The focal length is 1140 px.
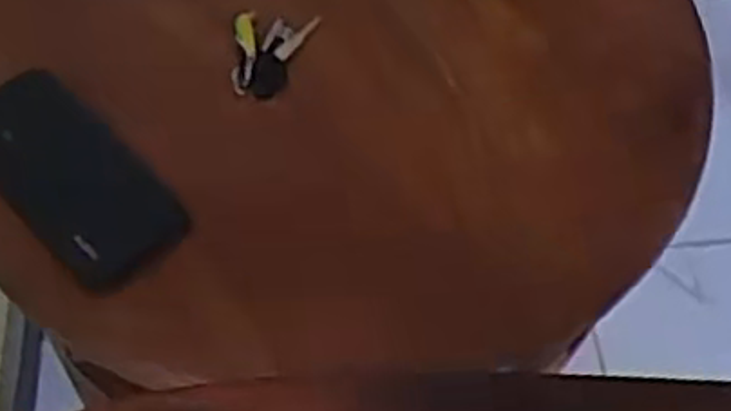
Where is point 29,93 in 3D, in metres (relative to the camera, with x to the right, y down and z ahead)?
(-0.211, -0.071, 0.714)

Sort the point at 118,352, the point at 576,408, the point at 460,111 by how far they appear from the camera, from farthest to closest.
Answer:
the point at 460,111, the point at 118,352, the point at 576,408

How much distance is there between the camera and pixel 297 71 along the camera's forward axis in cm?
74.0

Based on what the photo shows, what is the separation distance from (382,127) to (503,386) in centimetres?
26.0

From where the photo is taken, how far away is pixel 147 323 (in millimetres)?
650

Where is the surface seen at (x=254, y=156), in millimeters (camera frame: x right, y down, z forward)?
(-69, -30, 706)

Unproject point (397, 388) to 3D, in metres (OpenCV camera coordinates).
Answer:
(0.013, 0.077, 0.478)

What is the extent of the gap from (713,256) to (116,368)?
909 millimetres

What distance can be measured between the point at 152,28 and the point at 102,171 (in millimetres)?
124

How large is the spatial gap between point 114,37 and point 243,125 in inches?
4.54

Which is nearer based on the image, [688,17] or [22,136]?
[22,136]

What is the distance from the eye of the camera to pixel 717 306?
1.329 metres

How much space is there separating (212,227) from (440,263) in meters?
0.140

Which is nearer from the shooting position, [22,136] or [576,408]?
[576,408]

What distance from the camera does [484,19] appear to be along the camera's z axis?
2.547 feet

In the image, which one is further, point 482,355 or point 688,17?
point 688,17

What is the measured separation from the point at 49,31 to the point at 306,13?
0.560ft

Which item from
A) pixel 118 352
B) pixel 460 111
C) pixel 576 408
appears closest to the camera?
pixel 576 408

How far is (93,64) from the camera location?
743mm

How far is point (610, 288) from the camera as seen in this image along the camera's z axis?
667 millimetres

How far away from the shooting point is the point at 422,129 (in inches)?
28.29

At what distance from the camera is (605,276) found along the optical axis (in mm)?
667

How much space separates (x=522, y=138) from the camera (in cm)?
71.7
